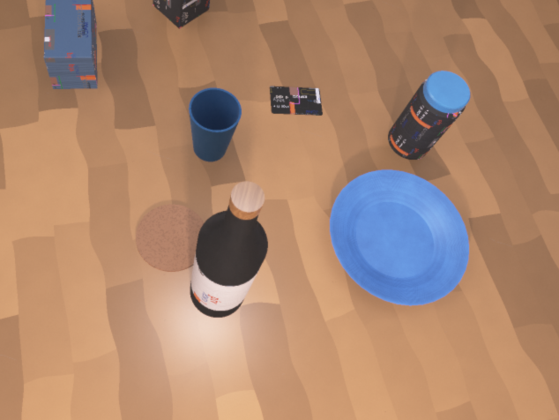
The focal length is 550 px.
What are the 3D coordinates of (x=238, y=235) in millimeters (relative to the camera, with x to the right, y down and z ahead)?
(-39, 24, 521)

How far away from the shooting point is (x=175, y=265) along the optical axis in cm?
74.7

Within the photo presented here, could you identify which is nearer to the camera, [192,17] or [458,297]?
[458,297]

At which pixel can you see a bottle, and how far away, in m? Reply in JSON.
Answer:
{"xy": [229, 253], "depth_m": 0.544}

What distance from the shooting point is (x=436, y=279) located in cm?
80.6

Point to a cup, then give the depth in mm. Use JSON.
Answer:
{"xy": [213, 116], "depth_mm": 810}

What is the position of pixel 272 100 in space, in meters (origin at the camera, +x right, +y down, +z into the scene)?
(-0.012, -0.180, 0.895)

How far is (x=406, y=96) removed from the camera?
95.2cm

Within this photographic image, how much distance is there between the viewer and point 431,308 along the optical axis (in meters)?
0.799

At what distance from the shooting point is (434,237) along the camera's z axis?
0.842 metres

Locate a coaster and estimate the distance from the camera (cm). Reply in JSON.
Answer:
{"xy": [168, 237], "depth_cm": 76.1}

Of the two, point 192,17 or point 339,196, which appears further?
point 192,17

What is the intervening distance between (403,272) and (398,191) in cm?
12.8

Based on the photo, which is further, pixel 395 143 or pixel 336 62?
pixel 336 62

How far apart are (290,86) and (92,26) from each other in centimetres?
32.7

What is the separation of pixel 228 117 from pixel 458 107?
323mm

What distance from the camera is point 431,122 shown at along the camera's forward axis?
2.618ft

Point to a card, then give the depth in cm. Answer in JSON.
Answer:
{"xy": [295, 101], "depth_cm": 90.4}

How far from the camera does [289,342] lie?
2.423 feet

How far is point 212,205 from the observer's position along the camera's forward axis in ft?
2.622

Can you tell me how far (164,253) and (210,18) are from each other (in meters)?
0.441
